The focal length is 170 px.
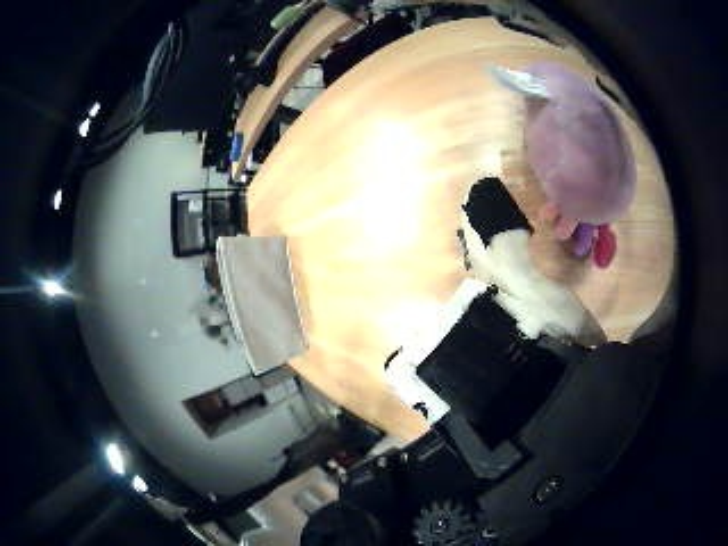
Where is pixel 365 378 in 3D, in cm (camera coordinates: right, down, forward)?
(0.6, 21.9, 30.6)

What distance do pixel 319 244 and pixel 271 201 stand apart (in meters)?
0.272

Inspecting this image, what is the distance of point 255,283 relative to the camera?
347 mm

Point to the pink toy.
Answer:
[597,240]

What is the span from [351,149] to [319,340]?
0.402 meters

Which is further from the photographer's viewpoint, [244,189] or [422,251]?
[244,189]

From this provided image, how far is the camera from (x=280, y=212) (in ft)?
1.373

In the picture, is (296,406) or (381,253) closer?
(381,253)

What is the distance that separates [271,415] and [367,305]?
12.666 ft

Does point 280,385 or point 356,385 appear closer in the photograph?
point 356,385

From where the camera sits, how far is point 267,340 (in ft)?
1.176

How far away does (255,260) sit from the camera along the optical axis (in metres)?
0.348

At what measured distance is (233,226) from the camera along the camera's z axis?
2.189 meters

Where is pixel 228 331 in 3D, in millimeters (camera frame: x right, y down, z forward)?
(-1945, 910, 2012)

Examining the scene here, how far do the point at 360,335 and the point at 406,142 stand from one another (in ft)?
0.985

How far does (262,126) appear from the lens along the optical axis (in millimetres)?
350

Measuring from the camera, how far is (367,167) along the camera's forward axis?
22.0 cm

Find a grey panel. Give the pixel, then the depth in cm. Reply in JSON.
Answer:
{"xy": [262, 296], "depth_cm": 35.8}

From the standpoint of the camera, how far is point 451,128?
0.138 m
